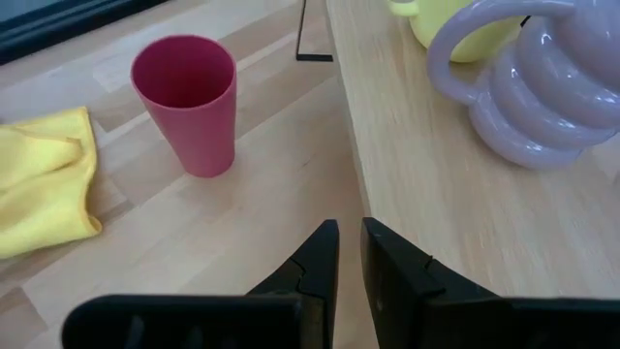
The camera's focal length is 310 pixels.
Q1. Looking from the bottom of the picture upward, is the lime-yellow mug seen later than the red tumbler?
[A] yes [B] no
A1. A

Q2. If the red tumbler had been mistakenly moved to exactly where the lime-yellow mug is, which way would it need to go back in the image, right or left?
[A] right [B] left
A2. B

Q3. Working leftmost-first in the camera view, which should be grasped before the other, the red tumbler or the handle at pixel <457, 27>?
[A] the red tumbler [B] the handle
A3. A

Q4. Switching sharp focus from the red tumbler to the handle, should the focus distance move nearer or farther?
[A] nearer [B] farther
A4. A

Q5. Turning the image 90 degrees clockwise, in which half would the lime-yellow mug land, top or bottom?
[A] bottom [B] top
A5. A

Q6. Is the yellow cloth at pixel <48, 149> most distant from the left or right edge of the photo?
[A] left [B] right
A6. B

